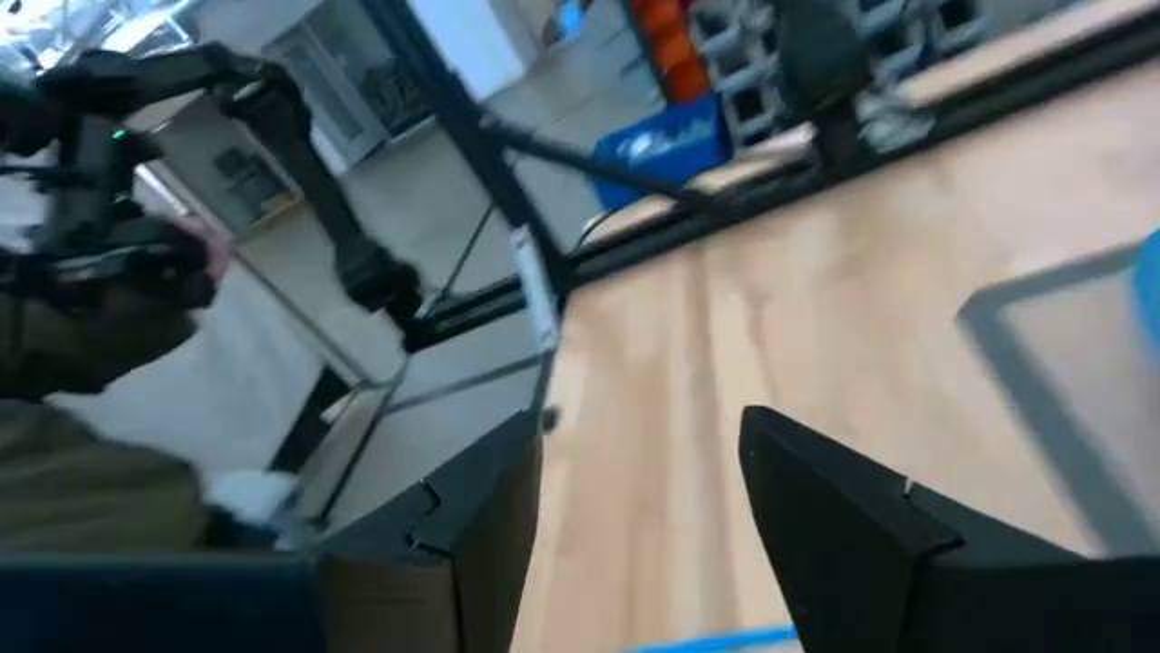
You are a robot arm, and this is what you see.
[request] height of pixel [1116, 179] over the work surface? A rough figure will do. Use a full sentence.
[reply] Measured up from the work surface, pixel [1116, 179] is at 0 millimetres.
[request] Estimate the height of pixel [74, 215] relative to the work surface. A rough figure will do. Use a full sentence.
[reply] Measured up from the work surface, pixel [74, 215] is at 372 millimetres.
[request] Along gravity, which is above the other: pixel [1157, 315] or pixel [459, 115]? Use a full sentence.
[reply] Of pixel [1157, 315] and pixel [459, 115], pixel [459, 115] is higher.
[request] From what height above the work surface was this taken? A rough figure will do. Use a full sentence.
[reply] The camera is 346 millimetres above the work surface.
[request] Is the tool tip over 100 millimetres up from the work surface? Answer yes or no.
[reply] Yes
